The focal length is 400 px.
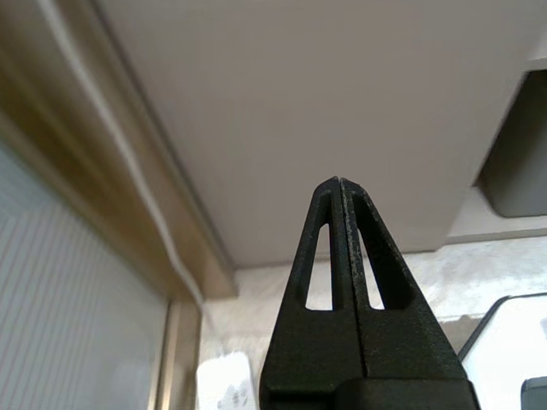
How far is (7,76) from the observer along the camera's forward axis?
1.009ft

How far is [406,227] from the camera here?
2.105ft

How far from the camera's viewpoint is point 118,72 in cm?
34.5

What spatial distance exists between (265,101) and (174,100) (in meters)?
0.089

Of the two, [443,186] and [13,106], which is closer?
[13,106]

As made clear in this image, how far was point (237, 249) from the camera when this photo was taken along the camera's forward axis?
693 mm

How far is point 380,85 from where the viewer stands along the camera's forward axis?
39.2cm

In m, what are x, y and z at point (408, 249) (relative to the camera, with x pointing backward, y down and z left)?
(-0.721, 0.081, -0.248)

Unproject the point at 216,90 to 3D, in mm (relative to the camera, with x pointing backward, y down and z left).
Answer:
(-395, -111, 55)

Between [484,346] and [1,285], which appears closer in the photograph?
[1,285]

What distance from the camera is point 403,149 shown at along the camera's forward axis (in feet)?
1.561

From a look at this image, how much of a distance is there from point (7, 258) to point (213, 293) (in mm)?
429

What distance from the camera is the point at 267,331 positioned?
2.277ft

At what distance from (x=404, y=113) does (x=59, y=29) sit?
1.054ft

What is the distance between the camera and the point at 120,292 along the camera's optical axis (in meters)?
0.485

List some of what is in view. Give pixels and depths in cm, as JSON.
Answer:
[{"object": "beige cabinet panel", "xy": [311, 103], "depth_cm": 41.1}]

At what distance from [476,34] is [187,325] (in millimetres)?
557

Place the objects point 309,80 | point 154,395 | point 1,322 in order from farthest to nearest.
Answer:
point 154,395 → point 309,80 → point 1,322
